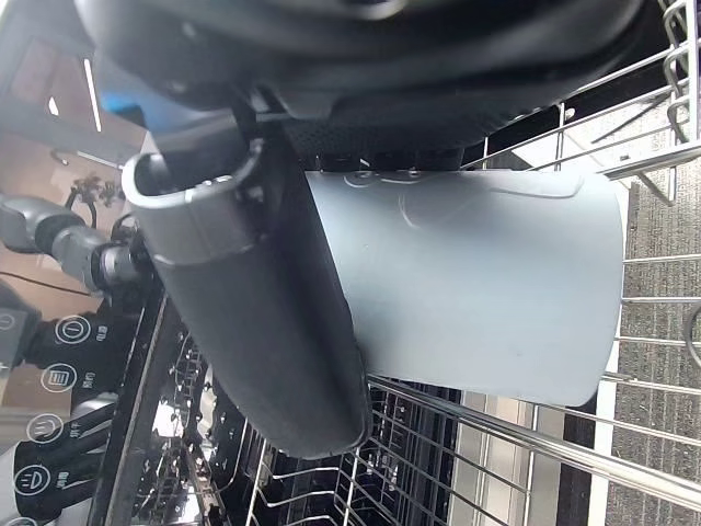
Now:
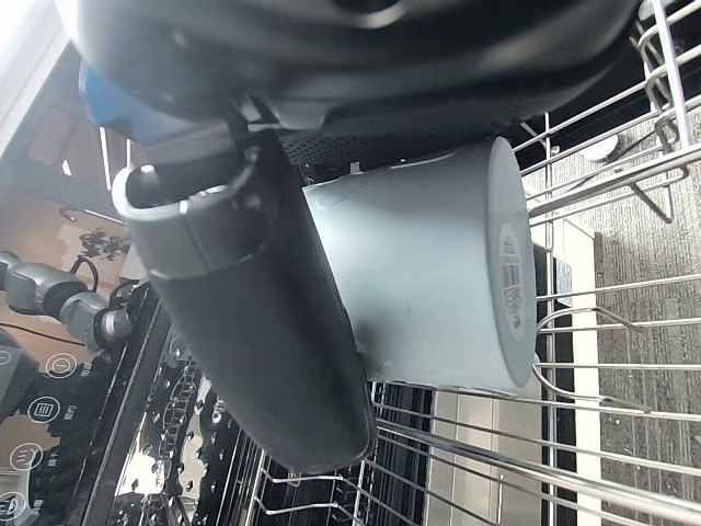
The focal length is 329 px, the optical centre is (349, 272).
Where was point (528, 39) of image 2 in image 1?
on the gripper
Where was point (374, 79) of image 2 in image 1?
on the gripper
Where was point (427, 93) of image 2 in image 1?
on the gripper
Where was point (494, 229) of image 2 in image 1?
moved
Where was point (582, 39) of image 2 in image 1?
on the gripper
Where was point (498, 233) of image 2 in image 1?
moved
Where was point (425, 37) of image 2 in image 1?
on the gripper
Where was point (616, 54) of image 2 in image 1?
on the gripper
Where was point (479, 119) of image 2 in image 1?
on the gripper
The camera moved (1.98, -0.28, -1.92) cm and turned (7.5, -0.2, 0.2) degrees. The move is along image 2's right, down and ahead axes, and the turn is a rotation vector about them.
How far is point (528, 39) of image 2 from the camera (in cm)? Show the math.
Match in image 1: it moves with the camera, so can't triangulate
Depth: about 4.5 cm
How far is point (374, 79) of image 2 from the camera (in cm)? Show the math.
Match in image 1: it moves with the camera, so can't triangulate
Depth: about 4.8 cm
